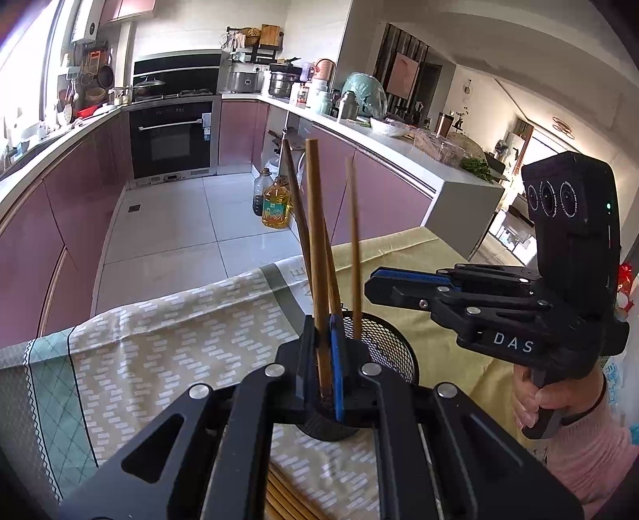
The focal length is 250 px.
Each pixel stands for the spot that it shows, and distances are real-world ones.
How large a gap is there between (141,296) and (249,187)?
1365 millimetres

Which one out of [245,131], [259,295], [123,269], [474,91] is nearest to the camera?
[259,295]

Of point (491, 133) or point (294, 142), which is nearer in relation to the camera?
point (294, 142)

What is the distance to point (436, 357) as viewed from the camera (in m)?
0.276

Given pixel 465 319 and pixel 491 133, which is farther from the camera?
pixel 491 133

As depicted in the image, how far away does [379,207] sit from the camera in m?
0.886

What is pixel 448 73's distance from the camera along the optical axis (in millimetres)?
3065

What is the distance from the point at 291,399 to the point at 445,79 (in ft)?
16.578

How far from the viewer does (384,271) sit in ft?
0.520

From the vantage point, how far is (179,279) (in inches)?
46.39

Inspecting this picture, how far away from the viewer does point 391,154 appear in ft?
2.484

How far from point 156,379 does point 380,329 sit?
0.222 m

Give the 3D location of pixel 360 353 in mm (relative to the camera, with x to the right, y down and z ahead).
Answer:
(15, 38, 92)

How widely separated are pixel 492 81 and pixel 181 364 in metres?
6.222

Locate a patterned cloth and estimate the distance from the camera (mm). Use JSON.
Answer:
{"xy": [172, 344], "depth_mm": 217}

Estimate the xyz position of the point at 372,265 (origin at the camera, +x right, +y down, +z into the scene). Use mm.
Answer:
(81, 10, 382)

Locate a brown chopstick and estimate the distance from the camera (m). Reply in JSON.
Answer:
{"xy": [316, 248], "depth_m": 0.105}

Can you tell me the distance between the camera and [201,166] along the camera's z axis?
1997 mm

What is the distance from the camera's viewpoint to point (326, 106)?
1.201 metres

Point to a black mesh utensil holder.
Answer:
(385, 348)
